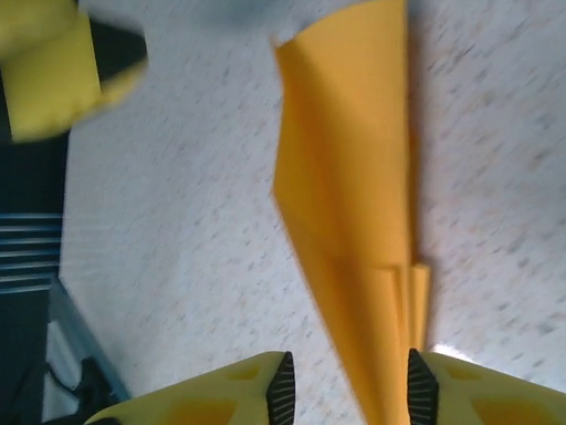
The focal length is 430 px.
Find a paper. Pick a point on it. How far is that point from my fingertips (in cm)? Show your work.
Where the fingertips would meet: pixel (351, 373), depth ≈ 9.3 cm
Paper: pixel (345, 166), depth ≈ 19.1 cm
Ahead = object depth − fingertip depth = 19.1 − 9.3 = 9.8 cm
Right of the fingertips ≈ -0.1 cm
Down from the fingertips ≈ -5.5 cm
Straight-line distance = √(ahead² + right² + down²) = √(9.8² + (-0.1)² + (-5.5)²) = 11.2 cm
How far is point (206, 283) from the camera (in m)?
0.295
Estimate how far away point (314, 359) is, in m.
0.216
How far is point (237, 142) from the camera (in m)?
0.267
